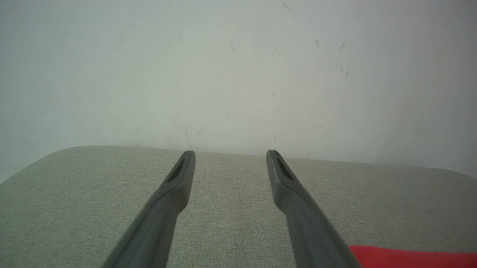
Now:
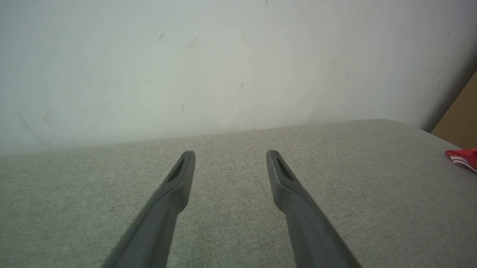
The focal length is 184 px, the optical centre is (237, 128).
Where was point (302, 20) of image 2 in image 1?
[383, 78]
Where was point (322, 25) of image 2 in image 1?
[401, 82]
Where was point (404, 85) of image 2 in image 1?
out of view
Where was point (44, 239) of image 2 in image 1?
[235, 182]
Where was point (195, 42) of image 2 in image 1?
[299, 90]
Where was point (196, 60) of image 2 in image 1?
[297, 101]
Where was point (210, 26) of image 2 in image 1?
[312, 81]
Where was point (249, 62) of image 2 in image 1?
[335, 105]
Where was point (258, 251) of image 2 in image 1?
[339, 212]
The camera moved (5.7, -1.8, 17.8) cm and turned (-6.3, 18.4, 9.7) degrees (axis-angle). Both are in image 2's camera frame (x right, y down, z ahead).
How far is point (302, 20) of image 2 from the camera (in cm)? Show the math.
Match in image 1: (383, 78)
Lens distortion: too large to triangulate
Estimated depth ≈ 36.8 cm
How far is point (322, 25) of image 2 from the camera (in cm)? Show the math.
Match in image 1: (401, 82)
Lens distortion: too large to triangulate
Estimated depth ≈ 39.0 cm
